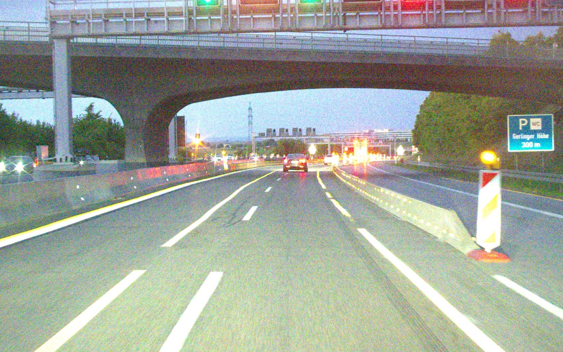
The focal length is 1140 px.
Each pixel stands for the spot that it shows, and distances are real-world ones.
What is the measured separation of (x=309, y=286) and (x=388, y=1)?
1077 inches

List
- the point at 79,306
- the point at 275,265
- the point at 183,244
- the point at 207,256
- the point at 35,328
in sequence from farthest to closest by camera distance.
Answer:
the point at 183,244 → the point at 207,256 → the point at 275,265 → the point at 79,306 → the point at 35,328

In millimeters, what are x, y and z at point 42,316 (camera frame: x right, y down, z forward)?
(-2265, 1318, 10798)

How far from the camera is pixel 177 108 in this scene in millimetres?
74183

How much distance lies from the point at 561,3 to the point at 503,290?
28473mm

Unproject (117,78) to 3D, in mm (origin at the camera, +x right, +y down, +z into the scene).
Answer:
(-9500, -5623, 65993)

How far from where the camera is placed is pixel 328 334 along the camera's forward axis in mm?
9855

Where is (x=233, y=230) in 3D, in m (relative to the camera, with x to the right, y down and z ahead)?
(-0.95, 1.07, 22.52)

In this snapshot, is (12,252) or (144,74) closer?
(12,252)

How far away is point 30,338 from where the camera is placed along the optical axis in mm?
9454

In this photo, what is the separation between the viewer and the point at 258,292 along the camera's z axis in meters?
12.6

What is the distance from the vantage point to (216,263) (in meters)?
15.7

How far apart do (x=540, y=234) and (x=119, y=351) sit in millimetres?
14167

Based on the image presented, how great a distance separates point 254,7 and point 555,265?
2541 centimetres

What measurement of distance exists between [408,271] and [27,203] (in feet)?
39.9

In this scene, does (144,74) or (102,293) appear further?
(144,74)

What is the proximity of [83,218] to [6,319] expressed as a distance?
15.3 m

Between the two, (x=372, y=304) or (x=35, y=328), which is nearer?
(x=35, y=328)

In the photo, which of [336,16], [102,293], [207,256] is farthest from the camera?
[336,16]

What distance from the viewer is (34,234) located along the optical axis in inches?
821

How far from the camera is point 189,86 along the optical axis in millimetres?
67901

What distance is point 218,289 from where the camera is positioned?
42.3ft

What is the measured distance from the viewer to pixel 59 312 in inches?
431
